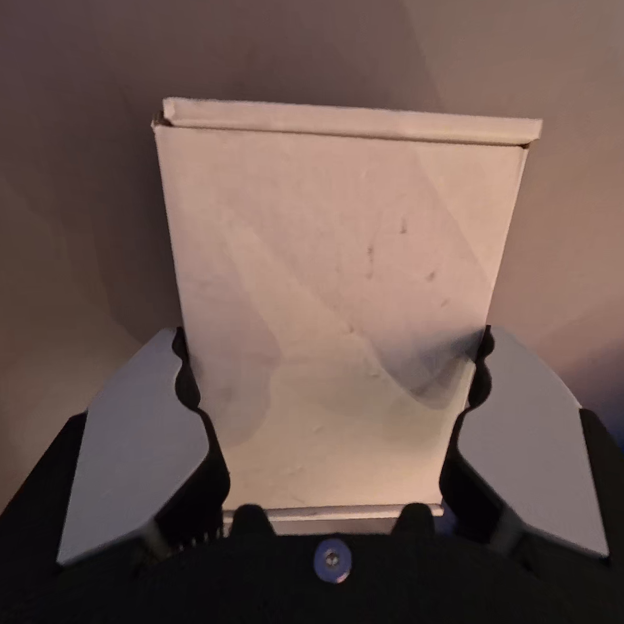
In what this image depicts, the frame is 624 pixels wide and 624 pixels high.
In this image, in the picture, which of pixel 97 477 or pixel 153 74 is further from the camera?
pixel 153 74

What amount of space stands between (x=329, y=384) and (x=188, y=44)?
0.445 ft

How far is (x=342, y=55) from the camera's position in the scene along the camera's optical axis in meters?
0.13

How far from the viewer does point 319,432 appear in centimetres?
12.8

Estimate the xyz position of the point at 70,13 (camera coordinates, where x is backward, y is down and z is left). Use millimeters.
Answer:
(-130, -103, 83)

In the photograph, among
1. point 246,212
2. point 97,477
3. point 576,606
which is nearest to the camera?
point 576,606

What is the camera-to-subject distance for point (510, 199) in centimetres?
9.5

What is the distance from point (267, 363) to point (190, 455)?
48mm

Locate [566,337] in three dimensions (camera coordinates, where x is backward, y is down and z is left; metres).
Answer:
(-0.172, 0.015, -0.145)

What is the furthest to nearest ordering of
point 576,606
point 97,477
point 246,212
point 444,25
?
point 444,25 > point 246,212 > point 97,477 > point 576,606

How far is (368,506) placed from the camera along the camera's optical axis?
0.14 m

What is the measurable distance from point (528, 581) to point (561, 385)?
59 millimetres

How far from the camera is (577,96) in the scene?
0.442ft

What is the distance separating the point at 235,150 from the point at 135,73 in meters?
0.08

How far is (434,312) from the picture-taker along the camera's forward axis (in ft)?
0.36

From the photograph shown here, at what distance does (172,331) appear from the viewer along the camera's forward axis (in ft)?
0.39

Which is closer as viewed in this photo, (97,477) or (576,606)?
(576,606)

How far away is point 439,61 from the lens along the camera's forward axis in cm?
13.2

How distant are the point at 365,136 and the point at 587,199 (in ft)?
0.42

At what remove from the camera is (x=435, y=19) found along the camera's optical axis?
12.8cm

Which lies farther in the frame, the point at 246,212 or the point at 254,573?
the point at 246,212

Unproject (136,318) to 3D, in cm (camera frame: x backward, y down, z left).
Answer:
(-16.8, 0.5, 8.5)

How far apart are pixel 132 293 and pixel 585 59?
0.22m
